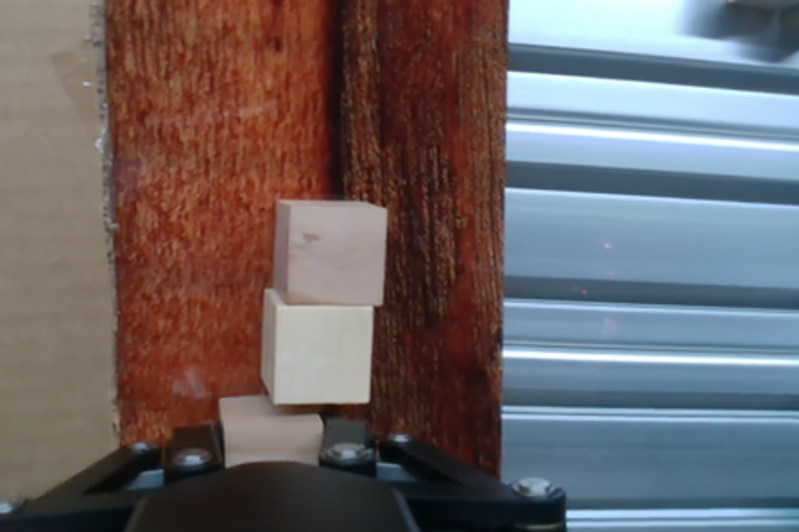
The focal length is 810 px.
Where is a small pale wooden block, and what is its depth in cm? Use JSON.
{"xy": [328, 230], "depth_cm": 24.0}
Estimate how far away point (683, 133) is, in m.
0.29
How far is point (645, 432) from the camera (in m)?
0.30
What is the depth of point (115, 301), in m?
0.26
